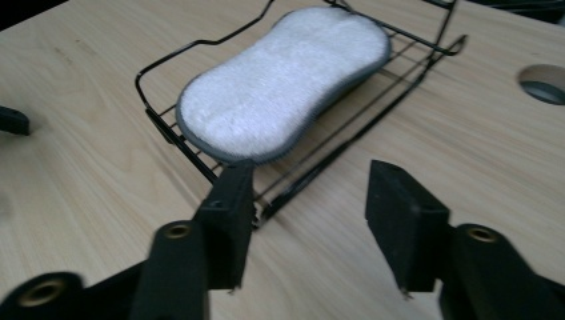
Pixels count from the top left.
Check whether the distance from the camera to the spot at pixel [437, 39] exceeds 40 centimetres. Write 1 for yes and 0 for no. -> 0
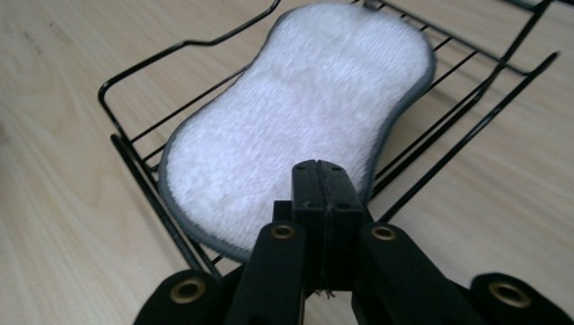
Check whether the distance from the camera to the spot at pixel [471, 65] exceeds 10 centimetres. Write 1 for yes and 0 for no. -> 1
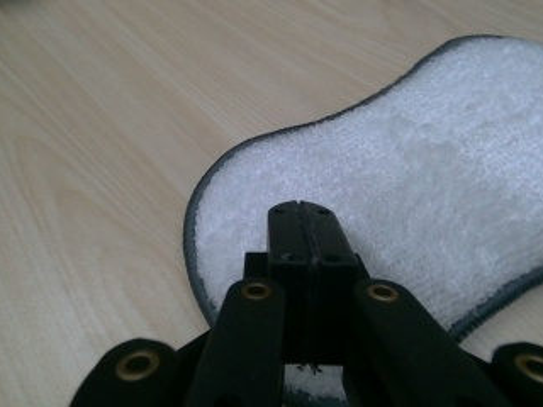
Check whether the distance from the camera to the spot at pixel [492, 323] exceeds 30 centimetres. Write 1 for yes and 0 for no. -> 0
